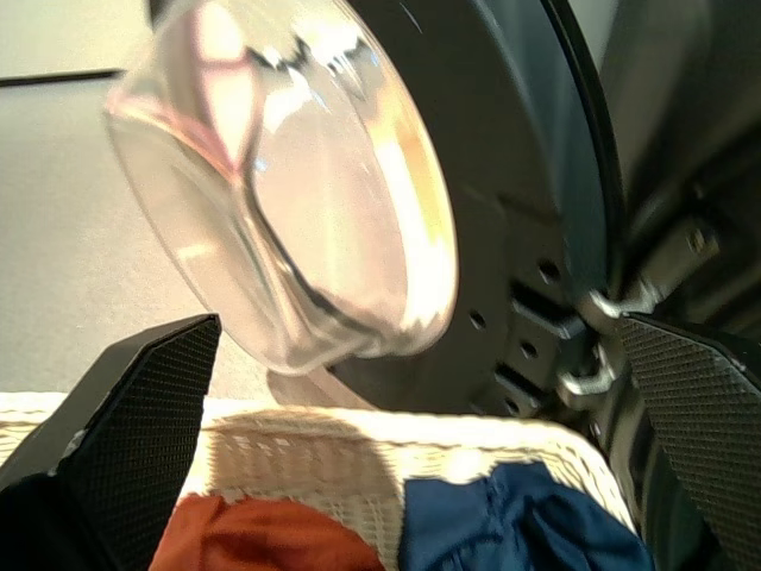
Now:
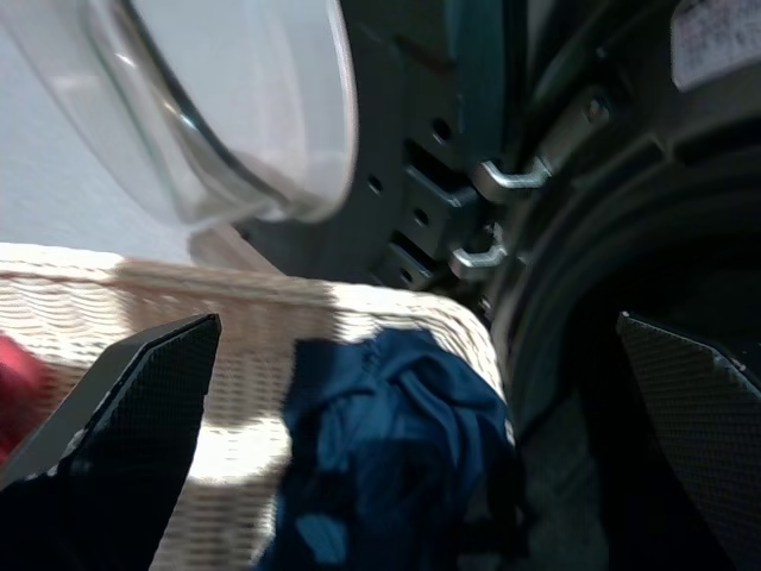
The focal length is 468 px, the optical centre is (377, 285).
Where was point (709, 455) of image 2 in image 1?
on the gripper
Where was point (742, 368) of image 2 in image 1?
on the gripper
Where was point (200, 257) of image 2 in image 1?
[274, 385]
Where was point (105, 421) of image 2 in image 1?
on the gripper
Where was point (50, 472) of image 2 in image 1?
on the gripper
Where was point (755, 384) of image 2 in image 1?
on the gripper
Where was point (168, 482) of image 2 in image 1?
on the gripper
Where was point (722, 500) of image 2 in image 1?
on the gripper
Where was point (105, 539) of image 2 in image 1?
on the gripper
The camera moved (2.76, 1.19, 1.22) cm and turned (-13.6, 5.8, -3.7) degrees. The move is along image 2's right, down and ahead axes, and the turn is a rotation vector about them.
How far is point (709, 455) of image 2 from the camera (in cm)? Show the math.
Match in image 1: it moves with the camera, so can't triangulate
Depth by eye: about 7.9 cm
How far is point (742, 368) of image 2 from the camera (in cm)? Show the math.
Match in image 1: it moves with the camera, so can't triangulate
Depth by eye: about 7.4 cm
